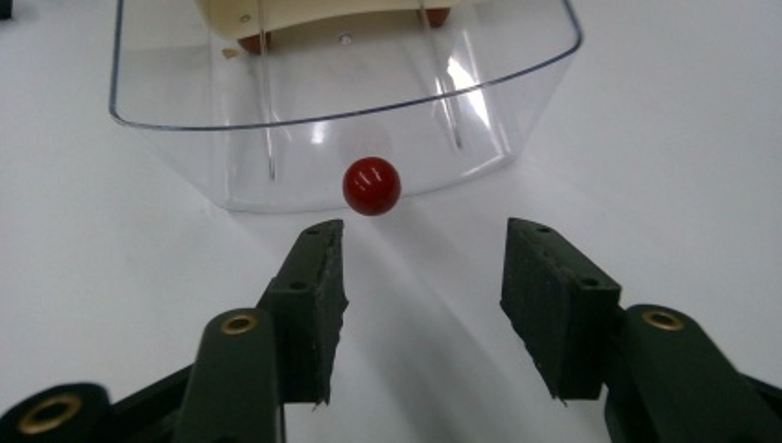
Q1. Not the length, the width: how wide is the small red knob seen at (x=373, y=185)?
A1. 17 mm.

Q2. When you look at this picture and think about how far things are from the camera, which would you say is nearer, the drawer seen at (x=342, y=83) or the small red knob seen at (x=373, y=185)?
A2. The small red knob.

